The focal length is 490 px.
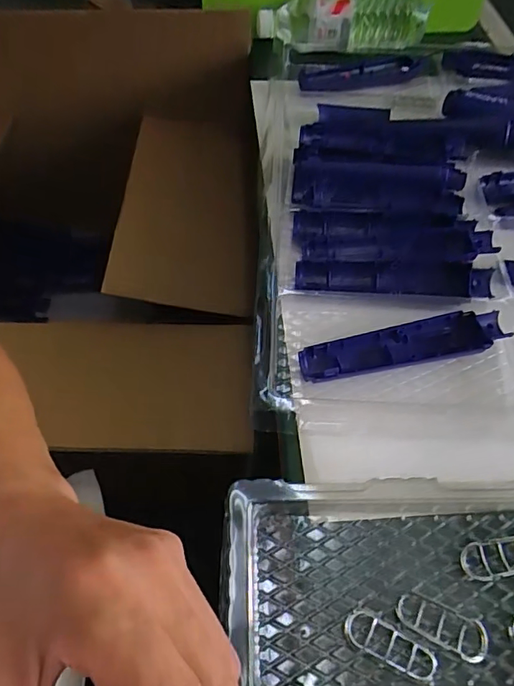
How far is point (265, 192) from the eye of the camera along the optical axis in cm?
50.1

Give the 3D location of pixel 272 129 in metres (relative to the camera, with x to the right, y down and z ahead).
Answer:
(0.017, -0.242, 0.557)

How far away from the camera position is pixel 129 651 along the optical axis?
151 mm

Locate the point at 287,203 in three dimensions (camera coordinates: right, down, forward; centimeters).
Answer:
(3.2, -14.3, 50.7)

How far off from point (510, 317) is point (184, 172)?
61.9 centimetres

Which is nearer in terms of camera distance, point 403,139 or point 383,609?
point 383,609

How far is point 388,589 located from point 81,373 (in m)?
0.43

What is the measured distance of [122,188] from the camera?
3.203ft

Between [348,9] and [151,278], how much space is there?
589mm

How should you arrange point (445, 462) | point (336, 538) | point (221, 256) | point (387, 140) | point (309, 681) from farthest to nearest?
point (221, 256) > point (387, 140) > point (445, 462) > point (336, 538) > point (309, 681)

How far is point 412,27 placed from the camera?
2.316 ft

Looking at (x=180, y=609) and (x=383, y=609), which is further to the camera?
(x=383, y=609)

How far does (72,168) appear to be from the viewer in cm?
97.2

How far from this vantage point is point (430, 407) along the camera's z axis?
0.36 m

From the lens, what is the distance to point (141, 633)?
0.15m

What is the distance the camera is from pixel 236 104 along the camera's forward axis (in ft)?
2.34

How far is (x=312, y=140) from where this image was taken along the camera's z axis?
0.52 metres

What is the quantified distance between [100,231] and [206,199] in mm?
272

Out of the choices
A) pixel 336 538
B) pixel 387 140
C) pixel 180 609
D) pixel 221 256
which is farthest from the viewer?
pixel 221 256

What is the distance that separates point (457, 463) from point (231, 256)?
0.68 metres

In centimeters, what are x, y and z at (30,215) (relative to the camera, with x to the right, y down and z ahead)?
(-47.4, -26.8, 103.3)

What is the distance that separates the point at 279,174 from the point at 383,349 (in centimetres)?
23.1
